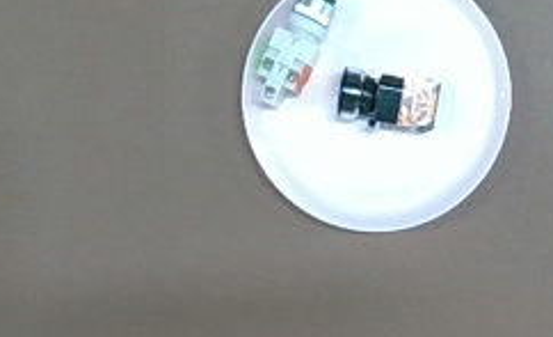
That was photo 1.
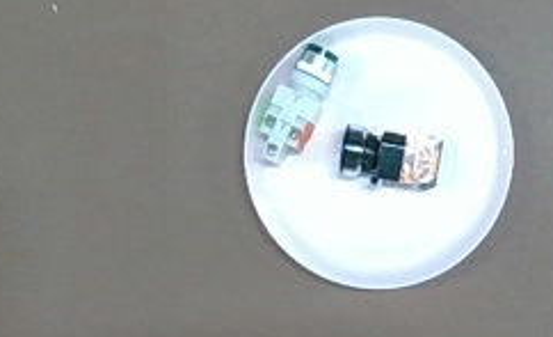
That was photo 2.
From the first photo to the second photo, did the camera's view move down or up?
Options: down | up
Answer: up
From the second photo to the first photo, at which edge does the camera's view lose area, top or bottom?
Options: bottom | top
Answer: top
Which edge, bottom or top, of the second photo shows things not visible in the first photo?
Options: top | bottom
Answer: top
